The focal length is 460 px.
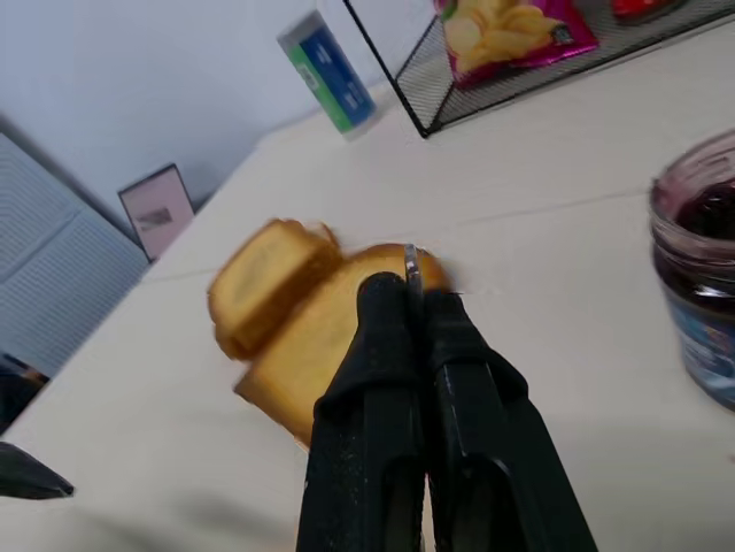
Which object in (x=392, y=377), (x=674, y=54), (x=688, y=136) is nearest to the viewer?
(x=392, y=377)

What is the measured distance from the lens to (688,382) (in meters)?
0.167

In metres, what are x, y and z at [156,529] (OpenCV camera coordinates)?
(-0.125, 0.153, 0.273)

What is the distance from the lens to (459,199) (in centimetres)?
33.8

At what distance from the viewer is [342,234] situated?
1.345 feet

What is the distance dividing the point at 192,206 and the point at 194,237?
363 mm

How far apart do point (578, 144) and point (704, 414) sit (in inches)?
7.95

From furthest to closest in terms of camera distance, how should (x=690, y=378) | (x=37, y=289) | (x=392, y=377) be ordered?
(x=37, y=289), (x=690, y=378), (x=392, y=377)

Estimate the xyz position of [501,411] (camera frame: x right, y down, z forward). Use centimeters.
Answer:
(1.9, 1.8, 6.2)

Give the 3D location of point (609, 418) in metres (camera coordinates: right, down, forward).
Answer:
(0.096, 0.054, 0.174)

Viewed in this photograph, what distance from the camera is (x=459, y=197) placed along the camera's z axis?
341 mm

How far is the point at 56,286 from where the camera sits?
4.290 ft

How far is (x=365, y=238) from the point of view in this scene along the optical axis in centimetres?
37.9

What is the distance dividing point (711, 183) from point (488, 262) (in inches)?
5.78

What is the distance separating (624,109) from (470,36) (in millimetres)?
166

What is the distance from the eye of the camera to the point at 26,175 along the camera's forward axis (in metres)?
1.267

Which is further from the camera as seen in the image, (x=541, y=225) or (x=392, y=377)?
(x=541, y=225)

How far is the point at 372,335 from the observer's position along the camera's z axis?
0.074 meters

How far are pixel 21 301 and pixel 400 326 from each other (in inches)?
59.73

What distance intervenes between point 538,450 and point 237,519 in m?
0.230

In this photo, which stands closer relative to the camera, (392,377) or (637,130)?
(392,377)

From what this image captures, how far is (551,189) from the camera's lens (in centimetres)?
28.6

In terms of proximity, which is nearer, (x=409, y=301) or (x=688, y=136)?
(x=409, y=301)
